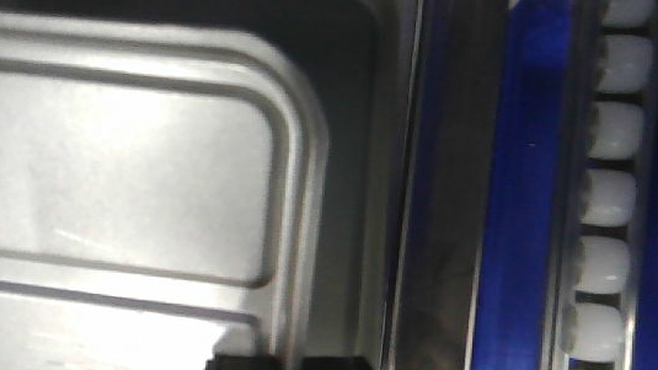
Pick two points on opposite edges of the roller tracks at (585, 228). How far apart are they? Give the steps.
Real size ≈ 4.1 cm
Edge pixels: (553, 225), (642, 234)
Size in pixels = √((642 - 553)² + (234 - 225)²) = 89 px
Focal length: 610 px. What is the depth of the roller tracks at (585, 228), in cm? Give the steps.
Depth = focal length × real size / size in pixels = 610 × 4.1 / 89 = 28.1 cm
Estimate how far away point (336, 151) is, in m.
0.32
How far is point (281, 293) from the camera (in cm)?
12.3
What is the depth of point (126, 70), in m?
0.12
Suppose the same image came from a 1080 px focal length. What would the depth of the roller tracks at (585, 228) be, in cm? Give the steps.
Depth = focal length × real size / size in pixels = 1080 × 4.1 / 89 = 49.8 cm
